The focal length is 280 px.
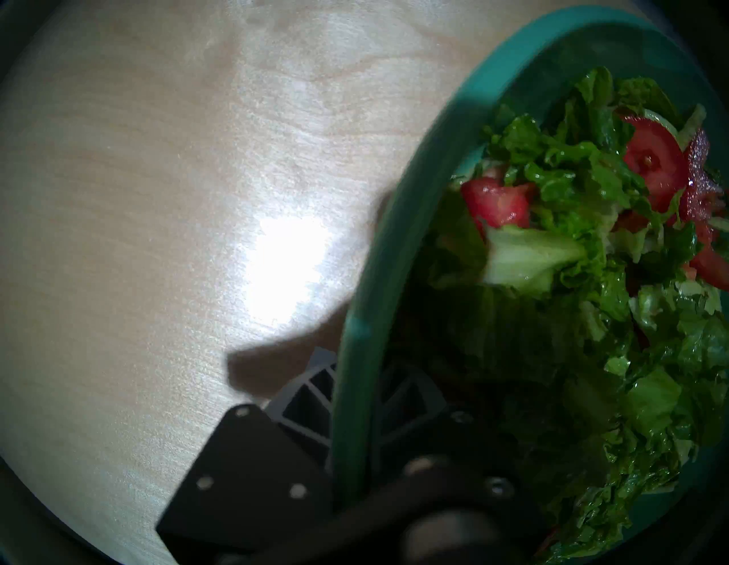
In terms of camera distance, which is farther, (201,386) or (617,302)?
(201,386)

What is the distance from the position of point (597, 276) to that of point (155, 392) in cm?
18.9

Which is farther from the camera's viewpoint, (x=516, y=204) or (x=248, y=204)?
(x=248, y=204)

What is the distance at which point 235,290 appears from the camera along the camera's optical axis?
0.122 metres

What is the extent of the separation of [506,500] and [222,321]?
12.2 centimetres

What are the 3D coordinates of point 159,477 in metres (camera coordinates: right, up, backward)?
(-0.114, -0.113, -0.131)

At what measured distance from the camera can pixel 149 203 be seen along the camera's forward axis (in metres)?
0.116

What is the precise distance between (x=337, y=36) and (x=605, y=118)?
11.6 centimetres

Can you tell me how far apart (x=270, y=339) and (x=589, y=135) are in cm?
14.7

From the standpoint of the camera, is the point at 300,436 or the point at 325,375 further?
the point at 325,375

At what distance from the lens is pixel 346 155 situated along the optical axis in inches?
4.64

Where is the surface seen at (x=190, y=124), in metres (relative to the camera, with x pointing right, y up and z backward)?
(-0.076, 0.071, -0.114)

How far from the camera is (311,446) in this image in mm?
62

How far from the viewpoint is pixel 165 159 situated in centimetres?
11.5

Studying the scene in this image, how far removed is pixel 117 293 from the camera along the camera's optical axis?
0.120 m

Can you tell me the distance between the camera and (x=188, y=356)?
12.4cm

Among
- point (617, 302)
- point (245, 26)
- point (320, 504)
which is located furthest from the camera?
point (245, 26)

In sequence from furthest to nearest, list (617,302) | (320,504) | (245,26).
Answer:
(245,26)
(617,302)
(320,504)

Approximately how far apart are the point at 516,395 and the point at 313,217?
10.0 centimetres

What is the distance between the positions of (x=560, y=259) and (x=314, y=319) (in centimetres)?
9.6

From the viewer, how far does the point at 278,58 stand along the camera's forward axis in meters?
0.112

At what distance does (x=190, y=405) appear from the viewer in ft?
0.416

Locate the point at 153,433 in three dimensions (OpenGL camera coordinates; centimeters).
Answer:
(-10.9, -8.2, -12.8)
